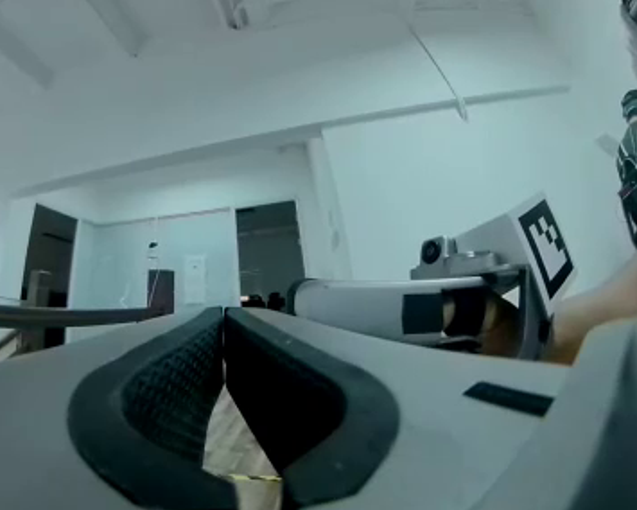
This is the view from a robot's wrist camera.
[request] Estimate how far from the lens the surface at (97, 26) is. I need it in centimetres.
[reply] Somewhere near 174.7cm.
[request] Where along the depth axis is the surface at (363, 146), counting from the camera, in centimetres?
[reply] About 232.2cm.
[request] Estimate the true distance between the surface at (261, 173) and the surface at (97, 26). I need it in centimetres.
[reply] Around 353.3cm, point to point.
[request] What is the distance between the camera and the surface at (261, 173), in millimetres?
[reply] That's 4661mm.
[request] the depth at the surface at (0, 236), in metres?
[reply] Depth: 2.125m.
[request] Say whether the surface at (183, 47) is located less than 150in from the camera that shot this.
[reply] yes
